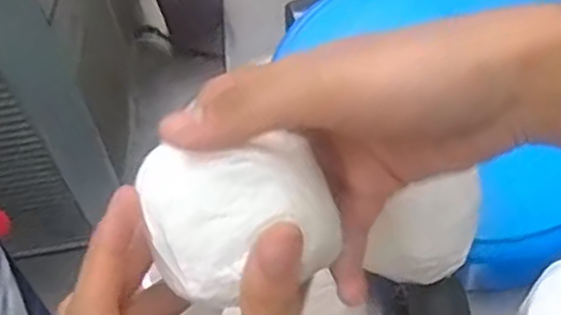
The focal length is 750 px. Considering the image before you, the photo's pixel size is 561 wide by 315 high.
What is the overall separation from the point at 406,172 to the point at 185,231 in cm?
10.0

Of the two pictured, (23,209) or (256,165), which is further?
(23,209)

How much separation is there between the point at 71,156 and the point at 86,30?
150mm

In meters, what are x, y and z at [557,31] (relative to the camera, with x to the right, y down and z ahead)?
(0.101, -0.046, 0.266)

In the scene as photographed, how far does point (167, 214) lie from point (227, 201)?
2.5cm

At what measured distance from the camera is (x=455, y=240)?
1.292 feet

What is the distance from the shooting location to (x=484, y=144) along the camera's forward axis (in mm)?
297

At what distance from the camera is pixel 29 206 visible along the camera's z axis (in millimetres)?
800

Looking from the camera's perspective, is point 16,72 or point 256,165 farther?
point 16,72

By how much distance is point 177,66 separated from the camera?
1242 mm

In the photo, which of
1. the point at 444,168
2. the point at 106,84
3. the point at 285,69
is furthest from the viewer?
the point at 106,84

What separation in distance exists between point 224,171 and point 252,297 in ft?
0.16

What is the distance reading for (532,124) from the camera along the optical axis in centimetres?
28.7

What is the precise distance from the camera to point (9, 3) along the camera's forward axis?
0.68 metres

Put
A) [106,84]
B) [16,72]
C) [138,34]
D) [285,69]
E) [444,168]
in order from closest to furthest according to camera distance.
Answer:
[285,69] < [444,168] < [16,72] < [106,84] < [138,34]

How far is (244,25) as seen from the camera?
1.24 m

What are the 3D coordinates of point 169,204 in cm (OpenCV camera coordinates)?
(-4.2, 1.8, 29.0)

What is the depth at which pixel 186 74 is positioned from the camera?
1255 millimetres

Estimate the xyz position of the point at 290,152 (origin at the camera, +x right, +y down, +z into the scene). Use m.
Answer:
(0.004, -0.002, 0.292)

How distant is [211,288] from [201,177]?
0.05 m

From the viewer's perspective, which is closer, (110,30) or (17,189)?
(17,189)

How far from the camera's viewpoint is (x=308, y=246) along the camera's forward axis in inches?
11.45
